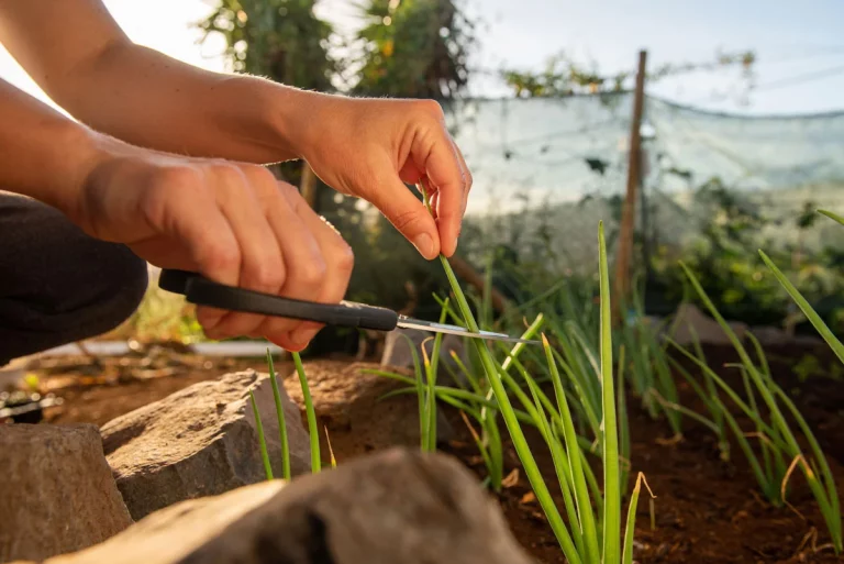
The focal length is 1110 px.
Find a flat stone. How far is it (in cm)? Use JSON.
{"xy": [200, 443], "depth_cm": 75.8}
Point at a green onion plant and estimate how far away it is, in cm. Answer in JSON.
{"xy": [778, 424], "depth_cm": 86.9}
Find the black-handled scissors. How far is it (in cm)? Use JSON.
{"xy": [307, 308], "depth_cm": 55.0}
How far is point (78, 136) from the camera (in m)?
0.59
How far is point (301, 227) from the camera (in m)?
0.54
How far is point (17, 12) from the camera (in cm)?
85.2
